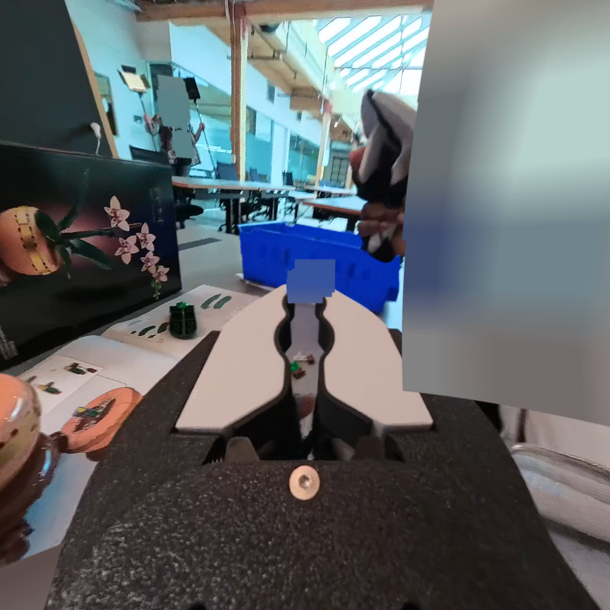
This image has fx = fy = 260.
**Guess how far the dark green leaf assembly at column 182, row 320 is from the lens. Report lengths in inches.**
Roughly 12.7 in.

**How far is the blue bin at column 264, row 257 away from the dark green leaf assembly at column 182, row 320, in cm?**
Roughly 18.9 cm.

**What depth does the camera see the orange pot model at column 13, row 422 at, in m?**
Roughly 0.125 m.

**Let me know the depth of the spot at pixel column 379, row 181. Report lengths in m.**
Roughly 0.250 m.

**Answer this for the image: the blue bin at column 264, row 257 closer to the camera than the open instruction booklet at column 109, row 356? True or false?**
False.

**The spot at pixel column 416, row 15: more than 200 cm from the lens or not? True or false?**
True.

